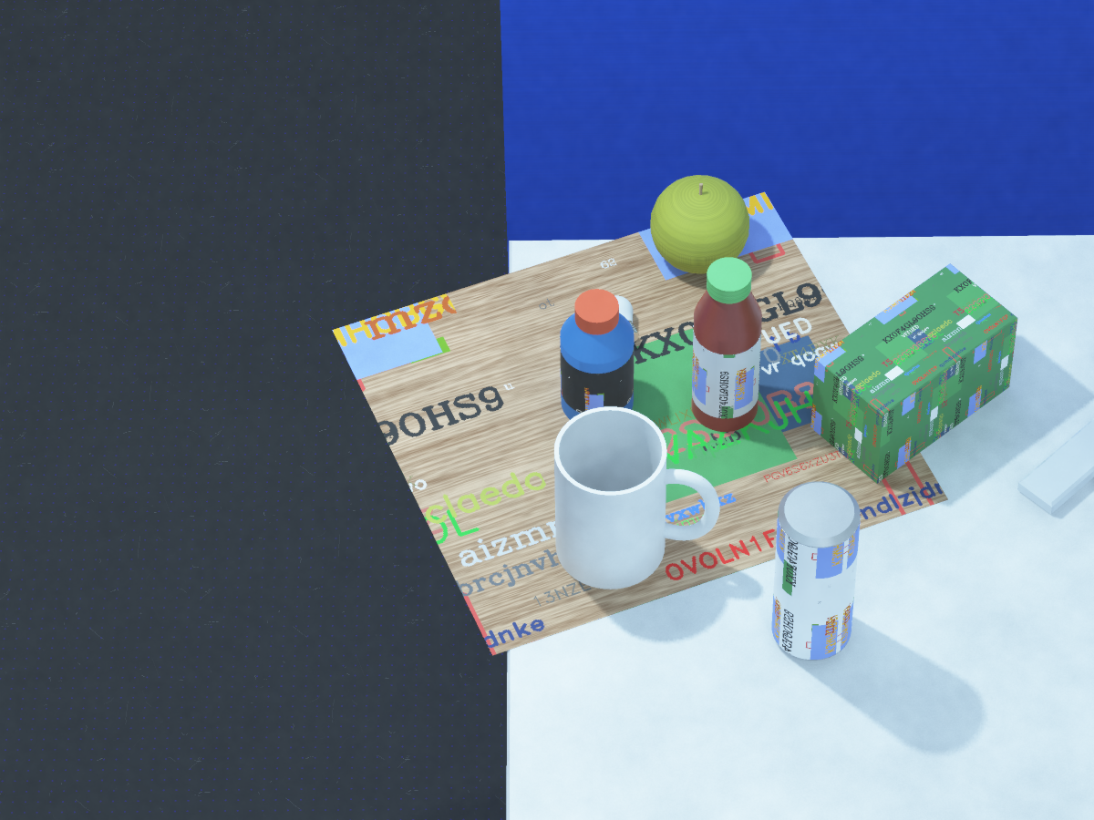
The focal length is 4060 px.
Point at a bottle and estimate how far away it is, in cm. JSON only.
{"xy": [596, 355], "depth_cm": 275.5}
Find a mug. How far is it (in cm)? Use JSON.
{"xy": [618, 497], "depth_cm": 264.9}
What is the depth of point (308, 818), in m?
3.387
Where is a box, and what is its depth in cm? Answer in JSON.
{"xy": [913, 373], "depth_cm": 274.2}
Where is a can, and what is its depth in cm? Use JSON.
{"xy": [815, 569], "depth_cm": 260.6}
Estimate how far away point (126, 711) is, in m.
3.457
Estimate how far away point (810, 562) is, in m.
2.600
